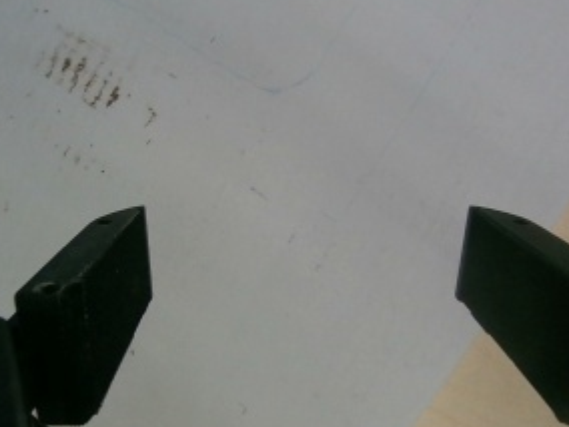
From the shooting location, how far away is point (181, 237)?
315 mm

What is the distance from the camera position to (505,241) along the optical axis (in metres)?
0.091

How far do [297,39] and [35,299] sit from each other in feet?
0.929

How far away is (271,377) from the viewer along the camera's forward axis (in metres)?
0.312

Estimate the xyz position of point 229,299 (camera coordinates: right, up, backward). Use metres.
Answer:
(-0.040, -0.062, -0.313)

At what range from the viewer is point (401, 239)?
30.7 cm

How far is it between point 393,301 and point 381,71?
0.161 metres

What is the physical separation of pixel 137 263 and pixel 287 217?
0.214 m

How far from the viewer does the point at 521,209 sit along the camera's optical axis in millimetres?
303

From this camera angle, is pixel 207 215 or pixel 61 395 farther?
pixel 207 215

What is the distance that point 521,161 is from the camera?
303 millimetres

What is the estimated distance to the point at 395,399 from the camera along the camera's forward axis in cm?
30.8

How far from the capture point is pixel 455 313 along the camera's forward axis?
0.306m

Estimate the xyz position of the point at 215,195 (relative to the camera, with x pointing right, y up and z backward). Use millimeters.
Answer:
(-50, 13, -313)

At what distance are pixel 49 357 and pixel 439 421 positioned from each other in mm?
319

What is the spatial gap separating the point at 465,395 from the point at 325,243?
150 mm

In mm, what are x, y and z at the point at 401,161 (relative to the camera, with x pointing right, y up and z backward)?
(81, 36, -307)

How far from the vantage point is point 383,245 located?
1.009ft

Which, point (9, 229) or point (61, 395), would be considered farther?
point (9, 229)

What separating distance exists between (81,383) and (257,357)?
0.827 ft
